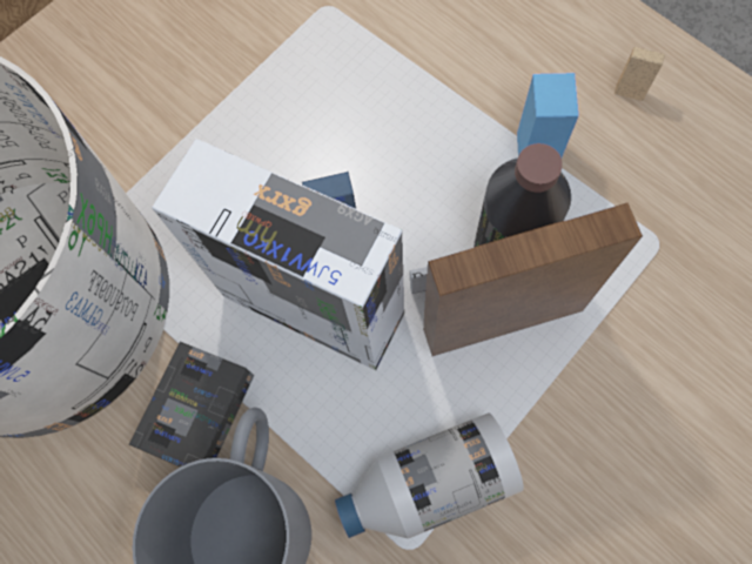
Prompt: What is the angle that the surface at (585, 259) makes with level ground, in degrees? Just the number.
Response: 90

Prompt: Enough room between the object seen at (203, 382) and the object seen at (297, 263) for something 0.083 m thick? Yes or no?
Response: No

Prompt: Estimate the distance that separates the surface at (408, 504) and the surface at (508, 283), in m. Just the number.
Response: 0.176

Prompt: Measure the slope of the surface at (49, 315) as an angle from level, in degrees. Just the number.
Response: 89

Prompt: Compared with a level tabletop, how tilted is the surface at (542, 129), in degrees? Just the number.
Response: 90

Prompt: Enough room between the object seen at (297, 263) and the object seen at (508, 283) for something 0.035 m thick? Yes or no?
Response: No

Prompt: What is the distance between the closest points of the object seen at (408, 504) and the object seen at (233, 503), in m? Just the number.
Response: 0.025

